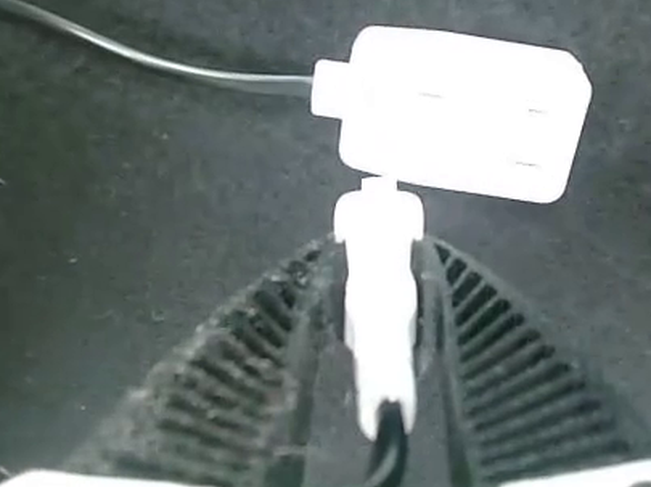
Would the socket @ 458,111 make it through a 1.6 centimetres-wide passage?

nope

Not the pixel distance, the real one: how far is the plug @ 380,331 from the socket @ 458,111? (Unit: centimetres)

5.0

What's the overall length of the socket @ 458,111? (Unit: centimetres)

5.8

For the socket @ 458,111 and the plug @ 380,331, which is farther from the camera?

socket

